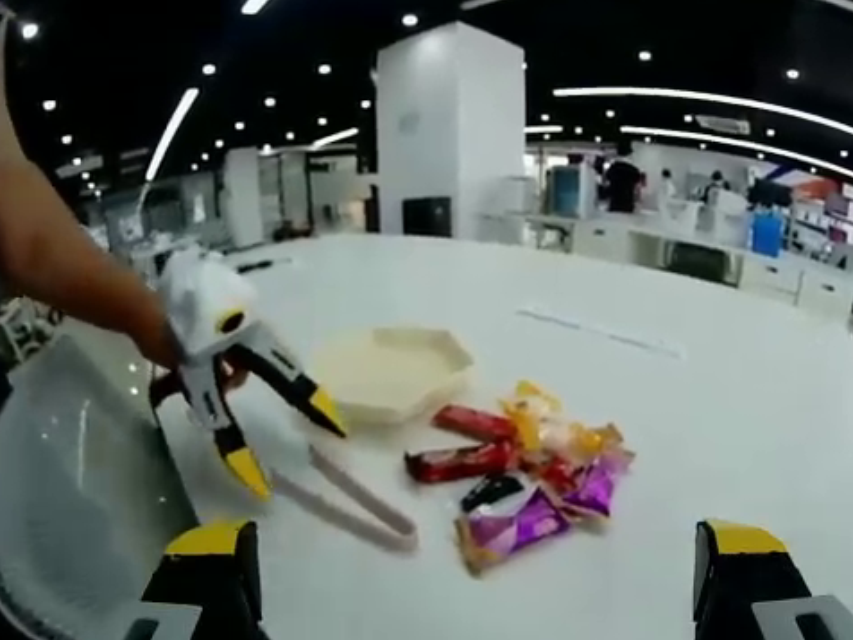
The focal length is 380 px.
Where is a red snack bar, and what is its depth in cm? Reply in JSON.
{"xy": [432, 467], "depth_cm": 30.0}
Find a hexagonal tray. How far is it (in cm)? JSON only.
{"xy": [384, 375], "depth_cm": 45.8}
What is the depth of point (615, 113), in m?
5.012
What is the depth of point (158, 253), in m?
3.731
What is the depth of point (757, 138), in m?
4.254
